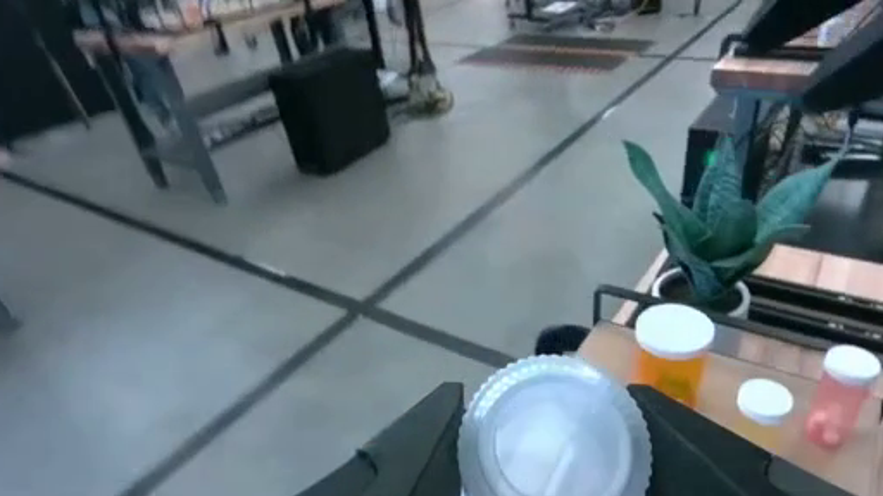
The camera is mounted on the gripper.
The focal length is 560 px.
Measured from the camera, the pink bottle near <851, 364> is 0.30 metres away.
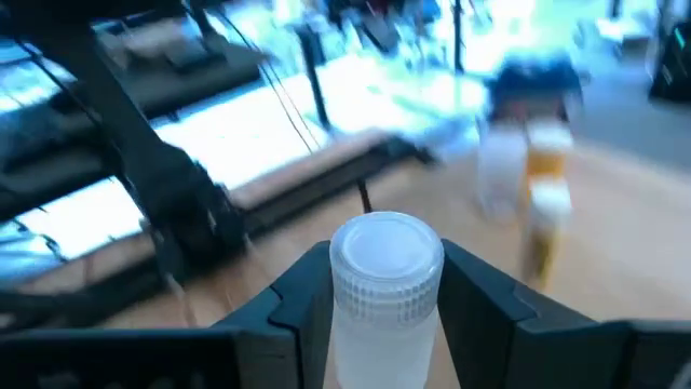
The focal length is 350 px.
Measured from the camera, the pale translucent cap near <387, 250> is 0.09 metres away.
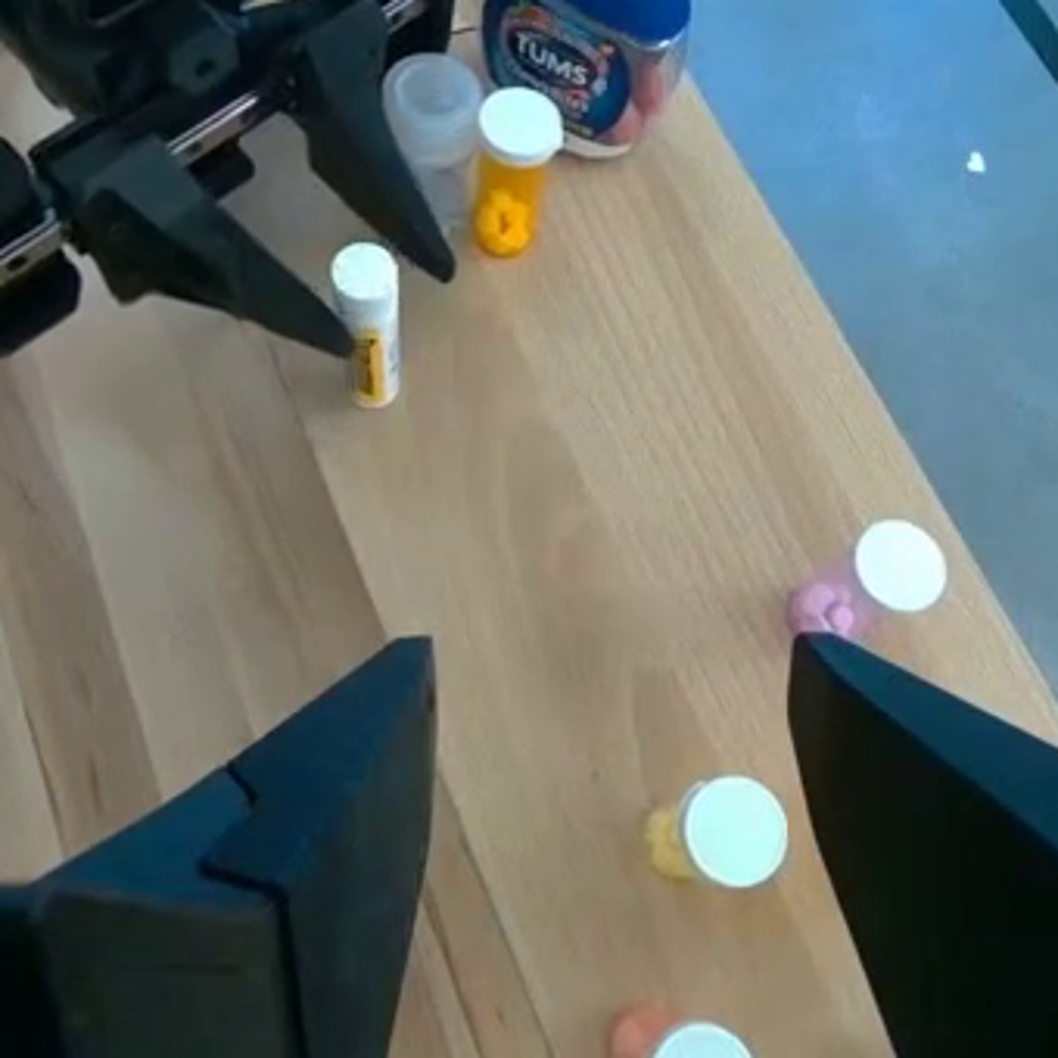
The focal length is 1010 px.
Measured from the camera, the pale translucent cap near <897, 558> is 0.28 metres away.
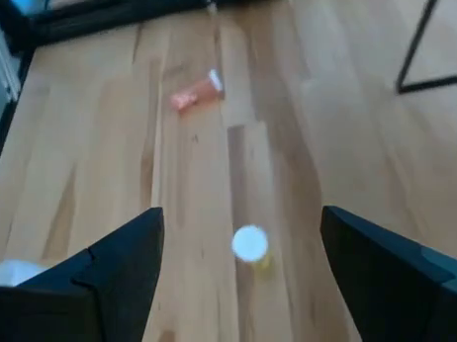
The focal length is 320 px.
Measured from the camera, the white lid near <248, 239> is 0.24 metres away.
